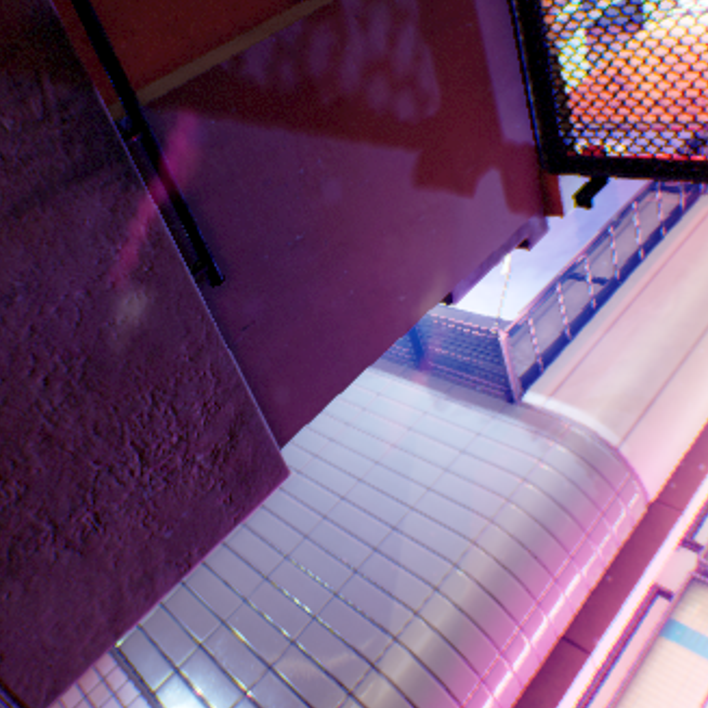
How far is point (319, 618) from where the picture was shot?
6298mm

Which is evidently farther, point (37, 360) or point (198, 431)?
point (198, 431)

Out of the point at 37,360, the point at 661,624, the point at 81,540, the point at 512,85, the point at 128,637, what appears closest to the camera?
the point at 37,360

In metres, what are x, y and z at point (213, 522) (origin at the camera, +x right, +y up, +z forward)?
(-0.47, -0.55, 2.29)

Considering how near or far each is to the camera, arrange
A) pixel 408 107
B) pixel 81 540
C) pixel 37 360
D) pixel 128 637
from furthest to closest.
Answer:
pixel 128 637
pixel 408 107
pixel 81 540
pixel 37 360

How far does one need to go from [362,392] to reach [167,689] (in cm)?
384

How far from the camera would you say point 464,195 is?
2973 mm

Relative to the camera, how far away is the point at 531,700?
617 cm

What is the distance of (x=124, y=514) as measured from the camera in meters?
2.04

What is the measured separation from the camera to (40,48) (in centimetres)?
155

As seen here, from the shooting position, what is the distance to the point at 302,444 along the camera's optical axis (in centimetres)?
815

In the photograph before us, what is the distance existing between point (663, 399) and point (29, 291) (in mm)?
7088

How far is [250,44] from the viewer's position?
83.5 inches

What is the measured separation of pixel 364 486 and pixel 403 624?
1623 millimetres

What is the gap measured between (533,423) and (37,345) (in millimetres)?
6244

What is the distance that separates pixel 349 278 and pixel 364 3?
3.19ft

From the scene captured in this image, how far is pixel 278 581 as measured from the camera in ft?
22.1

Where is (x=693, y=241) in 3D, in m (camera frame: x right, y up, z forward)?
(4.21, 1.44, 8.93)

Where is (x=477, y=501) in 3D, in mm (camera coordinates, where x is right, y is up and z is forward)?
(1142, -1374, 6789)

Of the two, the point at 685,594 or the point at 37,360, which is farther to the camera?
the point at 685,594

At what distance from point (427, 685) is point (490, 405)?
9.79 ft

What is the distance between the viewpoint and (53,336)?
1.75 m
